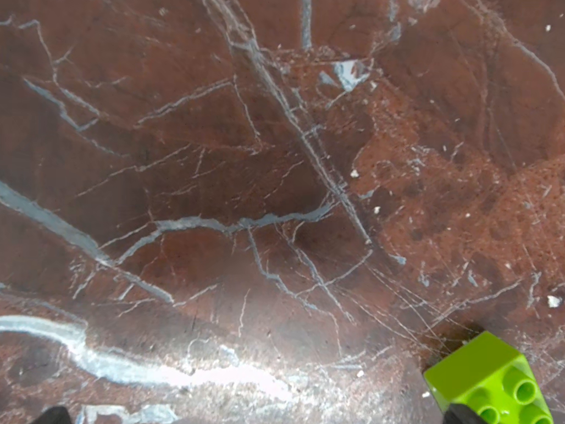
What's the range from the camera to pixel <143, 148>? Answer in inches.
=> 4.9 in
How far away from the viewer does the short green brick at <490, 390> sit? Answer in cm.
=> 14.0 cm
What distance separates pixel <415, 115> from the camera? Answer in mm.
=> 141 mm
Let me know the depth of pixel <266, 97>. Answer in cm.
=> 13.0 cm
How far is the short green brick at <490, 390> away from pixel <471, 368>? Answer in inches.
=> 0.4 in
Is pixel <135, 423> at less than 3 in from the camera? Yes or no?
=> no
